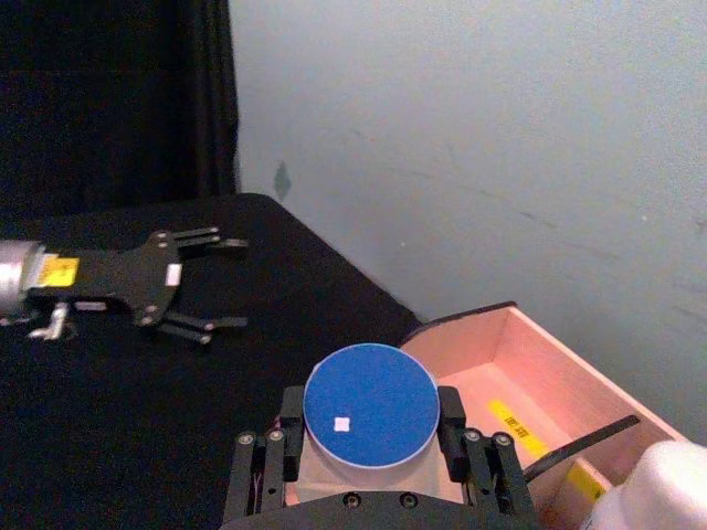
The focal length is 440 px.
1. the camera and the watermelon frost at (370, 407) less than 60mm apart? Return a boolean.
False
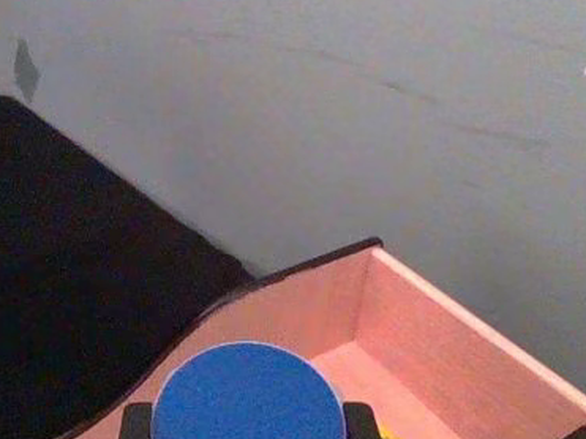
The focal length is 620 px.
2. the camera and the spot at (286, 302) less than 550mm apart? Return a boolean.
True
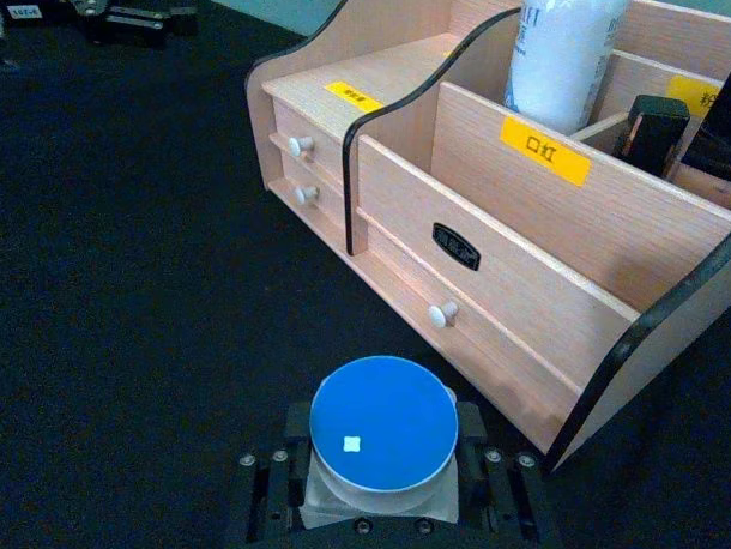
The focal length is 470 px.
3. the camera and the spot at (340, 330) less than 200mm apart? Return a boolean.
False
